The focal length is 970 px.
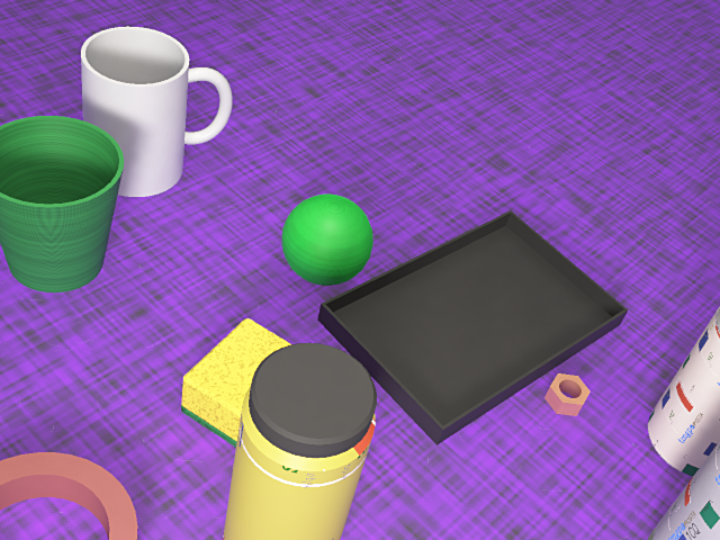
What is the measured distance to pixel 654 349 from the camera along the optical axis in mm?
734

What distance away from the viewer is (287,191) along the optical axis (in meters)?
0.787

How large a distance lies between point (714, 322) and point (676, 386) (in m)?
0.061

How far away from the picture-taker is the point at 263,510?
1.592 ft

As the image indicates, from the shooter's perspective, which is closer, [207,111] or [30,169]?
[30,169]

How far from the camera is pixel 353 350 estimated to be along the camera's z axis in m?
0.672

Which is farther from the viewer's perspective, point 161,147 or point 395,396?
point 161,147

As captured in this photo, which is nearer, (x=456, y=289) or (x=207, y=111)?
(x=456, y=289)

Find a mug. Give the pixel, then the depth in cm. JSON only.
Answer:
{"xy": [145, 107], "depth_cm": 69.4}

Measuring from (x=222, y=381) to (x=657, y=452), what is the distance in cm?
30.1

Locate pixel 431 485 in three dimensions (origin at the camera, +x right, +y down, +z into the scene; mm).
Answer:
(45, 137, 613)

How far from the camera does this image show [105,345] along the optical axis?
2.123 feet

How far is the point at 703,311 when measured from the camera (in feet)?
2.539

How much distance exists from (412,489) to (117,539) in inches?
7.21

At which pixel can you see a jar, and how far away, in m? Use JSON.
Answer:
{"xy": [300, 446], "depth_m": 0.444}

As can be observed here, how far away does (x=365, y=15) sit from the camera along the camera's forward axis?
3.290 ft

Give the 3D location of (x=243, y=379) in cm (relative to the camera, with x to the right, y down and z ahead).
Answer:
(-7.2, 6.8, 60.2)

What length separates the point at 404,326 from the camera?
2.300ft

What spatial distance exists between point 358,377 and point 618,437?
0.273 m
